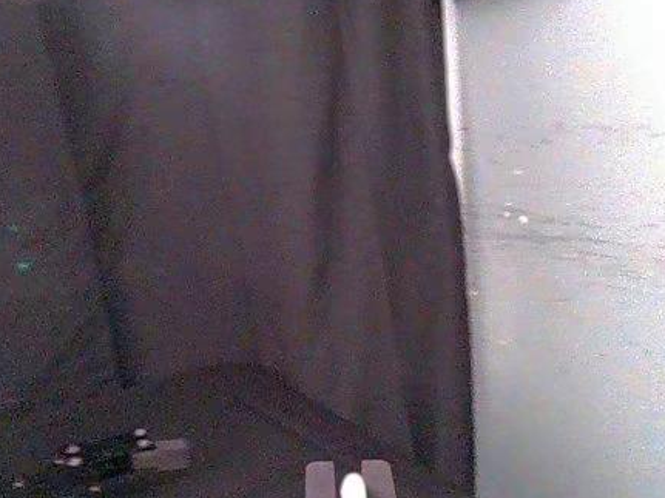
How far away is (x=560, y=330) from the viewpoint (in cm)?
77.2

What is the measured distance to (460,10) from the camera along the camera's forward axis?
0.804m

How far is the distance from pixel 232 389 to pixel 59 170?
13.65 inches

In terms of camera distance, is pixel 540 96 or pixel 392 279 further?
pixel 392 279

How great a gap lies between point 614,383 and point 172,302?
562 millimetres

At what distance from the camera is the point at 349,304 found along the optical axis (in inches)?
34.57

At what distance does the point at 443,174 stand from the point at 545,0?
9.59 inches

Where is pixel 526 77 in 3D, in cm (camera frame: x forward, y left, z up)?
(74.6, -23.5, 20.8)

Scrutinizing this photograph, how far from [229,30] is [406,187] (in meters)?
0.311

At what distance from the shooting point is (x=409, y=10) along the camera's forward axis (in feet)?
2.605

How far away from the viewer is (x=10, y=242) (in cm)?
70.2

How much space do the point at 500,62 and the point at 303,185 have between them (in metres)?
0.298

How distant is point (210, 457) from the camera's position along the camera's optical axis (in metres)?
0.622

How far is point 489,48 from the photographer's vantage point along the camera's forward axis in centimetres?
78.1

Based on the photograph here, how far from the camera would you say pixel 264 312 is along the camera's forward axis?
864 millimetres

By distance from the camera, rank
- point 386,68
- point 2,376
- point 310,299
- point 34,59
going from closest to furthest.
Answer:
point 34,59 < point 2,376 < point 386,68 < point 310,299

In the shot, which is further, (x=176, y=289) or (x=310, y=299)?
(x=310, y=299)

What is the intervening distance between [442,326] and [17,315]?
21.79 inches

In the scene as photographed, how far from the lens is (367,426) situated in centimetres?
90.9

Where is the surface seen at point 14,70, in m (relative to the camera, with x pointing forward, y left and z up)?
(0.669, 0.360, 0.203)

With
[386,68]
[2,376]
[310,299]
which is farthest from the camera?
[310,299]

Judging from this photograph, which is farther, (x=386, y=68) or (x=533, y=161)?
(x=386, y=68)

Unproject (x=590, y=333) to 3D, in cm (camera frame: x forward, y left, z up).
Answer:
(73.8, -30.8, -10.2)
